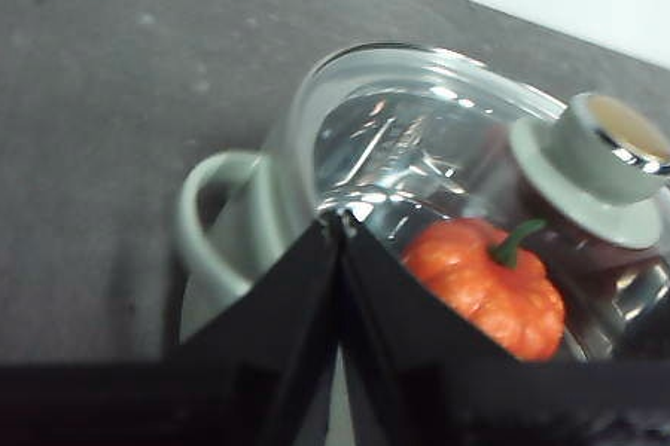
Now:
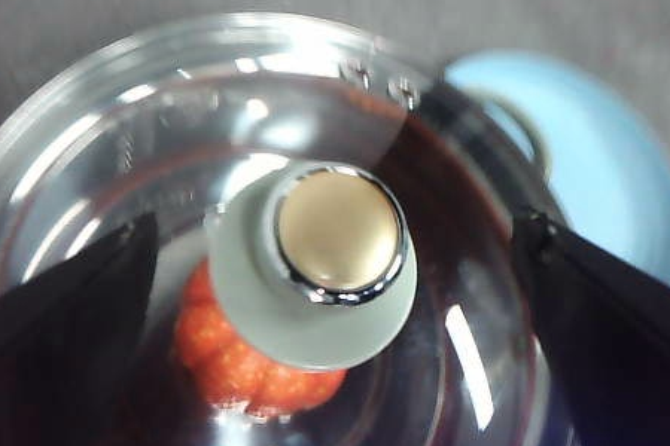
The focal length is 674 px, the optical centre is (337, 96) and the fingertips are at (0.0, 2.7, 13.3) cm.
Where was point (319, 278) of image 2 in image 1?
[623, 143]
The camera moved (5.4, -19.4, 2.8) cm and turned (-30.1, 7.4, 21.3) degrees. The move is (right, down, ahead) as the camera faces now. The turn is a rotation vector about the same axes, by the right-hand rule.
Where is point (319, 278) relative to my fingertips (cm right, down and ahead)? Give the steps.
Same point in image 1: (623, 143)
Lens distortion: small
Without the rotation = (623, 143) rotated by (30.1, -7.4, -21.3) degrees = (486, -328)
Parallax in y = -328 − 278 = -606 px
Pixels from centre = -328 − 96 = -424 px
Depth = (focal length × move down − pixels from centre × move ahead) ÷ parallax = (674 × (-19.4) − (-424) × 2.8) ÷ (-606) = (-13075.6 − (-1187.2)) ÷ (-606) = -11888.4 ÷ (-606) = 19.6 cm
Right of the camera = (x − centre x) × depth ÷ focal length = (319 − 337) × 19.6 ÷ 674 = -0.5 cm
Down from the camera = (y − centre y) × depth ÷ focal length = (278 − 96) × 19.6 ÷ 674 = 5.3 cm
Offset = (right, down, depth) − fingertips = (-0.5, 5.3, 19.6) − (0.0, 2.7, 13.3) = (-0.5, 2.6, 6.3) cm
Between the fingers? no
